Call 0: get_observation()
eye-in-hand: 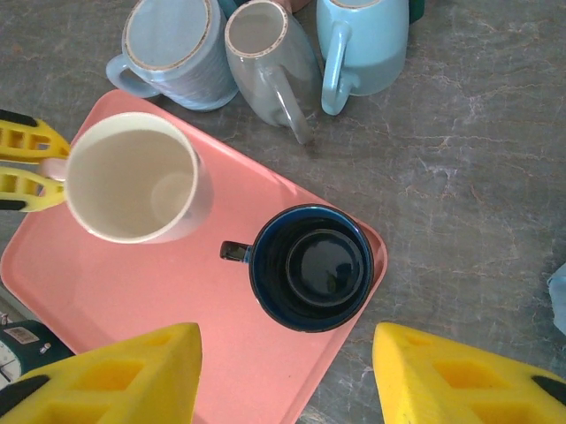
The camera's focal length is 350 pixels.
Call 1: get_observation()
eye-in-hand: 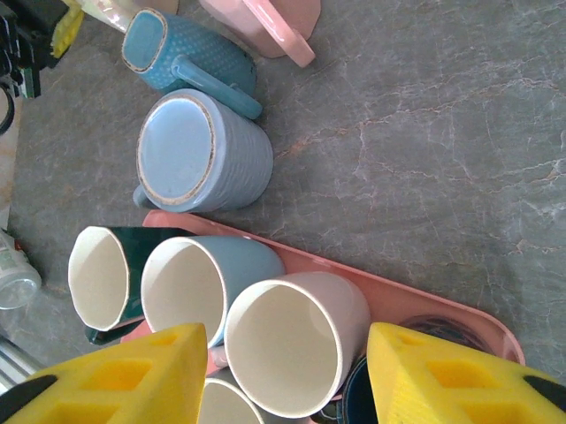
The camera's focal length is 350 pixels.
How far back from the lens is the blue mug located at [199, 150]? 27.1 cm
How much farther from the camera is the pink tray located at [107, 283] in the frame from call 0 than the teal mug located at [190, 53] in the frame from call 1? 9.5 cm
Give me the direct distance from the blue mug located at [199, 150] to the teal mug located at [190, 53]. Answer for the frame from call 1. 8.3 cm
